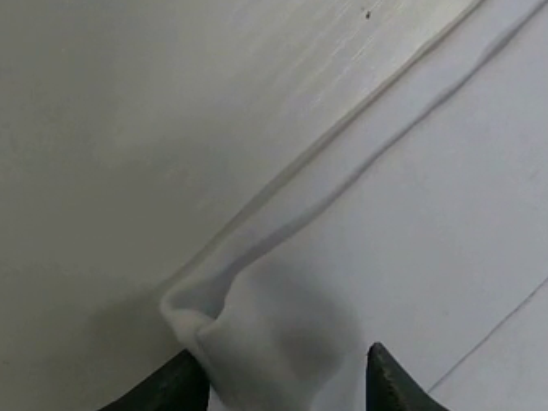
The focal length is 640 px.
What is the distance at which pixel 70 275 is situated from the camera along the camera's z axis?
135mm

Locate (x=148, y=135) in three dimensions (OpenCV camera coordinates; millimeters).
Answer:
(-26, -14, 137)

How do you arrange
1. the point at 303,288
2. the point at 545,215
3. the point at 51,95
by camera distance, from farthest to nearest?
1. the point at 545,215
2. the point at 303,288
3. the point at 51,95

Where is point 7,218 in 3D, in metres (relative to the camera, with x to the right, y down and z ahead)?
(-0.053, 0.003, 0.129)

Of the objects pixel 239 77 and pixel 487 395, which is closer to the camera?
pixel 239 77

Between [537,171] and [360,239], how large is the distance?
5.7 cm

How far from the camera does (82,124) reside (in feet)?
0.43

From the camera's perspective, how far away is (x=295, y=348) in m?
0.16

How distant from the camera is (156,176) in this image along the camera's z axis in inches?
5.45

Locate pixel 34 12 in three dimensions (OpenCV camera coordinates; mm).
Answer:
(-44, -36, 125)

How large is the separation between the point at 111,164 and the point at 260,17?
0.04 m

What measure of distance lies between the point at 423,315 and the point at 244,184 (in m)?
0.06

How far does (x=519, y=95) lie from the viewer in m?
0.17

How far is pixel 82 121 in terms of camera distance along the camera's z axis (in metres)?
0.13

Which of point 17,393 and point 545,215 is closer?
point 17,393

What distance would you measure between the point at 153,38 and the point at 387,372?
0.265ft

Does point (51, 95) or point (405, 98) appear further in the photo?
point (405, 98)

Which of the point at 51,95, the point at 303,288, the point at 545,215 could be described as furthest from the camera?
the point at 545,215

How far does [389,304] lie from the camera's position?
0.17m

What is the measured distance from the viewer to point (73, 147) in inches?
5.18

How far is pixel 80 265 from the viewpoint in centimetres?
13.6
